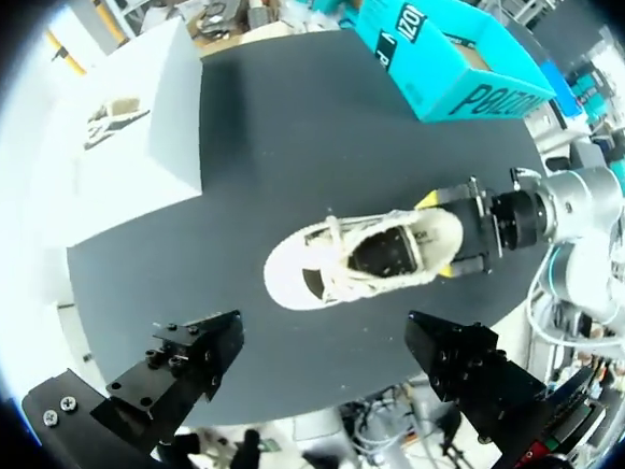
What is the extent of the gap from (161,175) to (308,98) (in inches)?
9.90

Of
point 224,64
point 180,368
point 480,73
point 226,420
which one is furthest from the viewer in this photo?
point 224,64

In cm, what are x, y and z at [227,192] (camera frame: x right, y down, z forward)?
(-12.0, -6.0, 30.2)

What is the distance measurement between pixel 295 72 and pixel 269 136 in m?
0.143

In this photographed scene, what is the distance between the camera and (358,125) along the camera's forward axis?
0.321 metres

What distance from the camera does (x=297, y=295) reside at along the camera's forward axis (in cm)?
24.2

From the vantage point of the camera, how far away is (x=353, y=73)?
13.10 inches

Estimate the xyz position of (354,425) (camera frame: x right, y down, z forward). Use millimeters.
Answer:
(184, 903, 781)

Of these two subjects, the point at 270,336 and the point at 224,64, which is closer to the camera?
the point at 270,336

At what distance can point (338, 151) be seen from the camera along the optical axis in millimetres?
315

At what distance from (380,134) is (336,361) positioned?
0.347 metres

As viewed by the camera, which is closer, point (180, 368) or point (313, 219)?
point (180, 368)

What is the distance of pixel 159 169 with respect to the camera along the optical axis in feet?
0.611

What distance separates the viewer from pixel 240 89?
12.56 inches

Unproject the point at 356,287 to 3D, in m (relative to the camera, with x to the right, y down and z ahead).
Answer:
(0.043, 0.052, 0.214)

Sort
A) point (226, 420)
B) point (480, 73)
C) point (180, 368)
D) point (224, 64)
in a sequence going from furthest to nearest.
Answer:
point (224, 64) → point (226, 420) → point (480, 73) → point (180, 368)

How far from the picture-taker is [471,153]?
32.9cm

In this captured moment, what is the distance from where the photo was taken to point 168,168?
0.661ft

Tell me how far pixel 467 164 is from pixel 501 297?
10.26 inches

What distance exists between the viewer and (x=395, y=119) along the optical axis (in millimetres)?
326

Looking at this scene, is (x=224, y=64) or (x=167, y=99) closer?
(x=167, y=99)

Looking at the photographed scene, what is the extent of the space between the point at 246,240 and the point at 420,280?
21.7 cm

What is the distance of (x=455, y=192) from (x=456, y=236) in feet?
0.199
